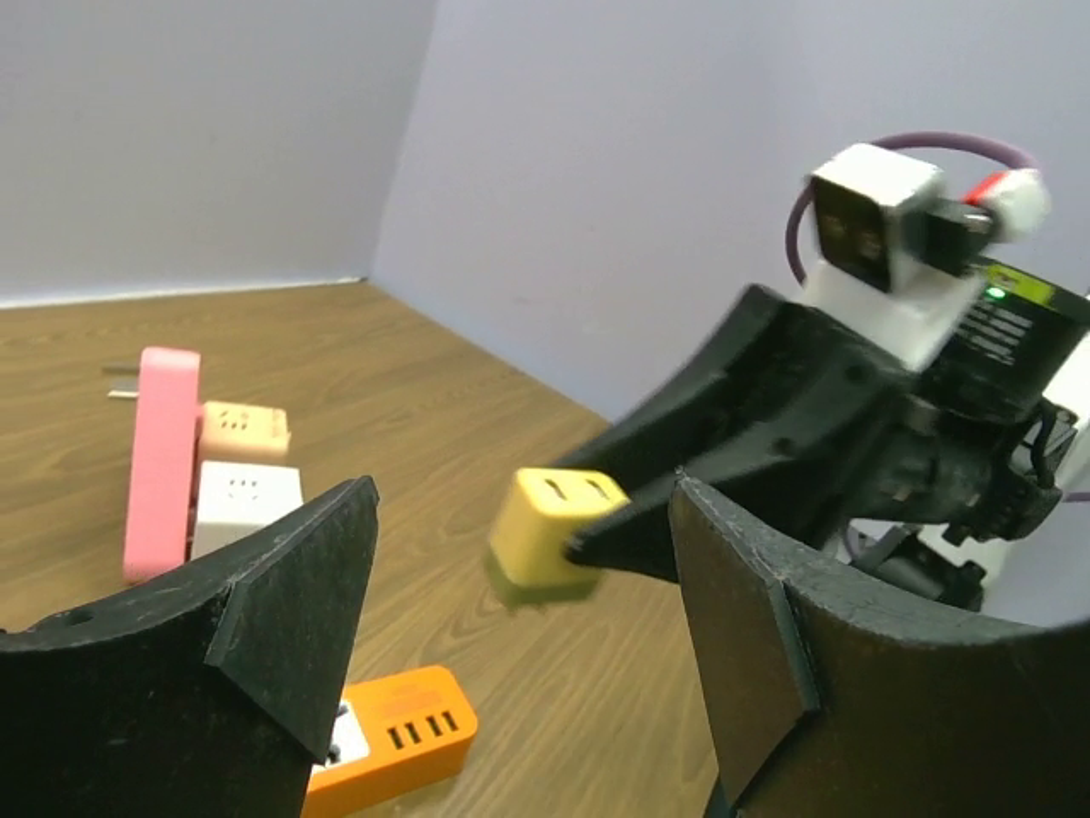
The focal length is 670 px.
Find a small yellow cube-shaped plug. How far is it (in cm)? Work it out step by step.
Pixel: (550, 503)
Opposite edges: (527, 603), (576, 471)
Size in pixels = sqrt((576 - 527)^2 + (603 - 471)^2) = 141 px
True size ≈ 5.0 cm
Depth = focal length * true size / size in pixels = 670 * 5.0 / 141 = 23.8 cm
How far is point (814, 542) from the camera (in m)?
0.24
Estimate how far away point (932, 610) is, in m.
0.08
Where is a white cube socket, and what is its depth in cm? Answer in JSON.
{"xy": [244, 498], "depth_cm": 39.9}
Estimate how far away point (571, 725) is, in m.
0.41
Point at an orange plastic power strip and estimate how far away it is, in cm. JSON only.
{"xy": [406, 725], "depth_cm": 34.2}
